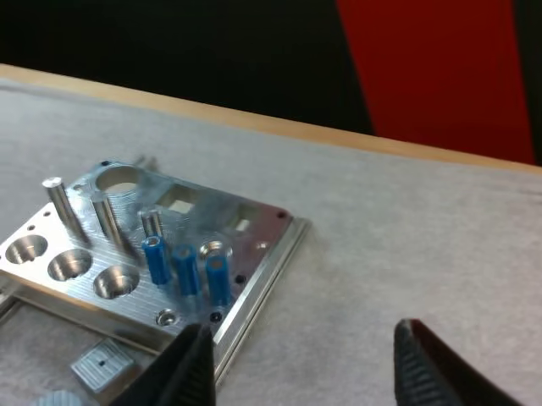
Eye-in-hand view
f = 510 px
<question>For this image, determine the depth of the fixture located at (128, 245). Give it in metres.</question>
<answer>roughly 0.500m</answer>
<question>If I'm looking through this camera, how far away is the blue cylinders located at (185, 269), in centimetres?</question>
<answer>roughly 43.5cm</answer>
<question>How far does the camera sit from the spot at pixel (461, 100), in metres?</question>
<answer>roughly 0.979m</answer>
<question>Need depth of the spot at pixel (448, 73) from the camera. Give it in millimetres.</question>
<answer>roughly 953mm</answer>
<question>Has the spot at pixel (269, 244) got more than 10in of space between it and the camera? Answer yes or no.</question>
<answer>yes</answer>
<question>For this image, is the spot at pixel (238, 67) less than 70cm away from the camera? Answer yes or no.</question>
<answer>no</answer>
